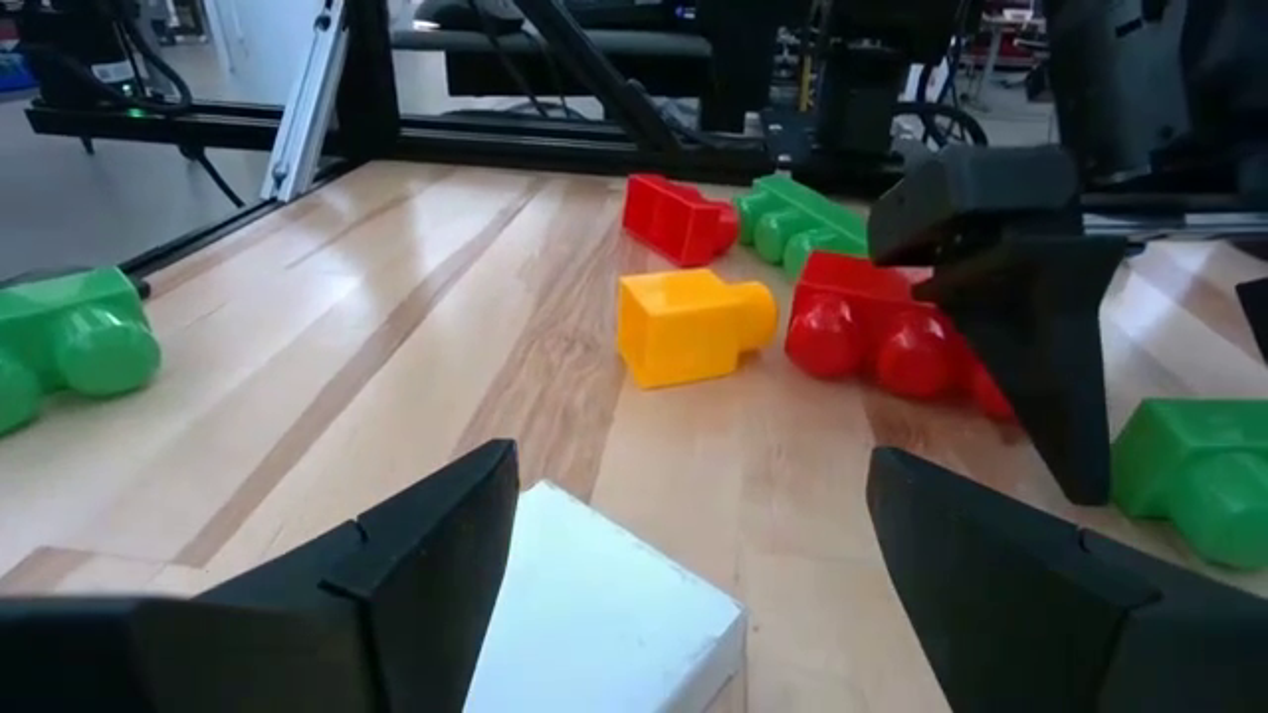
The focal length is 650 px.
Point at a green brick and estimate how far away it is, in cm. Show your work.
Pixel: (795, 224)
Opposite edges: (781, 264), (819, 195)
Apparent span = √((819 - 781)² + (264 - 195)²) = 79 px
Real span ≈ 4.0 cm
Depth = focal length · real span / apparent span = 650 · 4.0 / 79 = 32.9 cm
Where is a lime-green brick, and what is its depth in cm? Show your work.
Pixel: (1191, 446)
Opposite edges: (1189, 401), (1189, 543)
Apparent span = 543 - 401 = 142 px
Real span ≈ 3.9 cm
Depth = focal length · real span / apparent span = 650 · 3.9 / 142 = 17.9 cm
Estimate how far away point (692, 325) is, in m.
0.227
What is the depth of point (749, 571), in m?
0.165
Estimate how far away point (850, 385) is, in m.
0.242
